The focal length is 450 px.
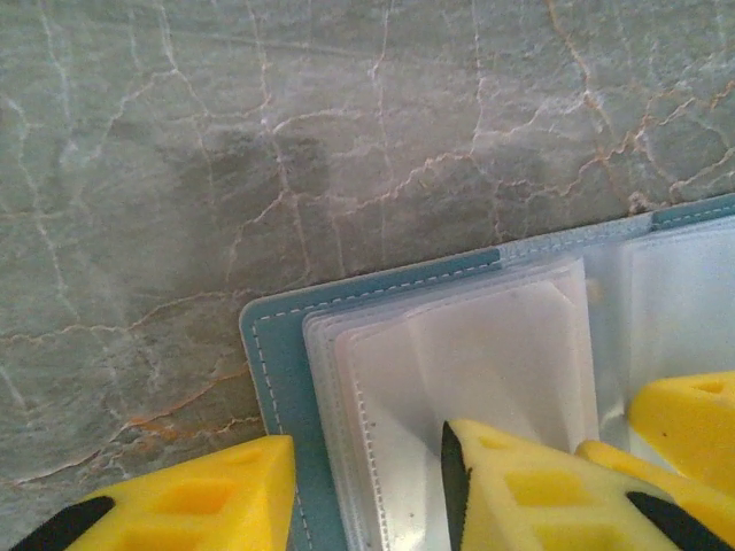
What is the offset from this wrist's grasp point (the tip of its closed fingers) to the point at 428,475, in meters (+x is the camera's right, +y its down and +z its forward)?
(0.014, 0.011, 0.009)

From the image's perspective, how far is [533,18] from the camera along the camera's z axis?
0.317 feet

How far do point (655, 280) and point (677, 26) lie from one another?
0.060 meters

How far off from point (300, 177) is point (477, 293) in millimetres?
45

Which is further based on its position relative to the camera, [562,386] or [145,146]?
[562,386]

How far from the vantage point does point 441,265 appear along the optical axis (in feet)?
0.335

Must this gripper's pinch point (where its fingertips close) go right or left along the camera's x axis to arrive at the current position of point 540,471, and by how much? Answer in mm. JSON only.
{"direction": "right", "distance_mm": 27}

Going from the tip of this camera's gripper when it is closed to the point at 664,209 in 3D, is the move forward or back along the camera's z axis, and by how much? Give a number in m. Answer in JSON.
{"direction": "forward", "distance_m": 0.020}

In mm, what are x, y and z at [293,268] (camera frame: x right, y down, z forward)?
(-14, -2, 95)

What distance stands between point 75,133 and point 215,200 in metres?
0.027

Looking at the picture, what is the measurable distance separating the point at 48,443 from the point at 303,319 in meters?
0.057

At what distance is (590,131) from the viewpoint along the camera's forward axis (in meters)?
0.105

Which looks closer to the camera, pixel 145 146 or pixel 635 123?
pixel 145 146

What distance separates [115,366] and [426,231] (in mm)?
71

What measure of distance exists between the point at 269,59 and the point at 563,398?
0.100 metres

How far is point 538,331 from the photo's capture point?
10.3 cm

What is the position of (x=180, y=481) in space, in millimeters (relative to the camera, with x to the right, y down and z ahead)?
(-29, 32, 71)

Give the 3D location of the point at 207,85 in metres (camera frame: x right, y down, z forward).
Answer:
(-0.029, -0.036, 0.085)

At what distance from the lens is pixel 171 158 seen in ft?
0.282

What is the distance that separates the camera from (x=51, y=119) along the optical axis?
0.264 feet

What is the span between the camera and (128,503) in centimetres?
6.4

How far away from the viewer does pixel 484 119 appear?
0.098 m

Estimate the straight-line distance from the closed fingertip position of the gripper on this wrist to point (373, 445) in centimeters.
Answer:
0.4

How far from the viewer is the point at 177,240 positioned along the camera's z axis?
0.292ft
